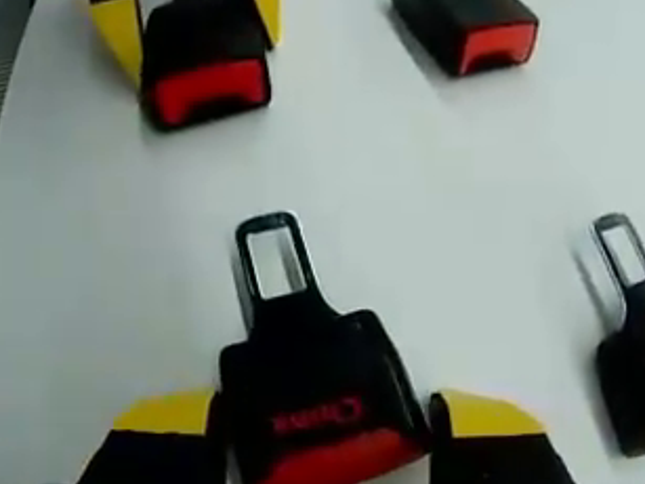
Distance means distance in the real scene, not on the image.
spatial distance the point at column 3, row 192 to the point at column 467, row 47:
0.223 m
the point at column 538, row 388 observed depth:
0.130 m
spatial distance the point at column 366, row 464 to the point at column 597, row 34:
0.270 m
